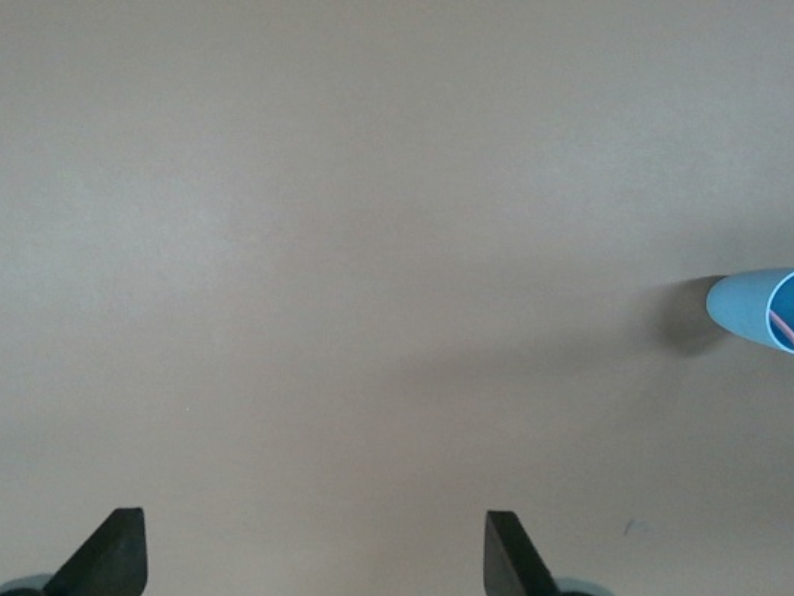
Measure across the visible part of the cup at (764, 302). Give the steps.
Real size ~ 6.9 cm
Edge pixels: (764, 271), (764, 344)
Size in pixels = 344 - 271 = 73 px
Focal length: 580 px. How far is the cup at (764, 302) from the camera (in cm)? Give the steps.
Distance = focal length * real size / size in pixels = 580 * 6.9 / 73 = 54.8 cm
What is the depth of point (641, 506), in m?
0.63
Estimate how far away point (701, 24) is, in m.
0.56
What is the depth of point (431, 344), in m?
0.60
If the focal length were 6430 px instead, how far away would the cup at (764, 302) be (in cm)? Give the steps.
Distance = focal length * real size / size in pixels = 6430 * 6.9 / 73 = 607.8 cm
